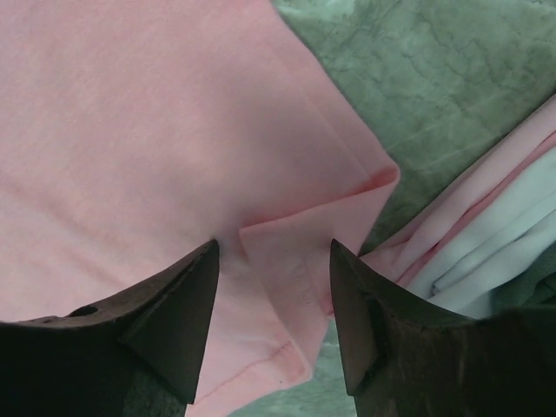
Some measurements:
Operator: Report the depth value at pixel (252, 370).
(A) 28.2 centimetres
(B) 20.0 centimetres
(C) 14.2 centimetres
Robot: B
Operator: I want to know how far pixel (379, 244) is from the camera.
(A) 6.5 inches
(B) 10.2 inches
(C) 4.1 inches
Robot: A
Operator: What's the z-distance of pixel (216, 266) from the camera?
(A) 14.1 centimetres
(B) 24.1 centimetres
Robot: A
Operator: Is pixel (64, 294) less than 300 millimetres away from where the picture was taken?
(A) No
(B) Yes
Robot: B
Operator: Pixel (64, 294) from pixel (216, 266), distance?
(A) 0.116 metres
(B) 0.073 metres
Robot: B
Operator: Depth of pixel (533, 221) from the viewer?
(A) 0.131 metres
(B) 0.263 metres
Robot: A
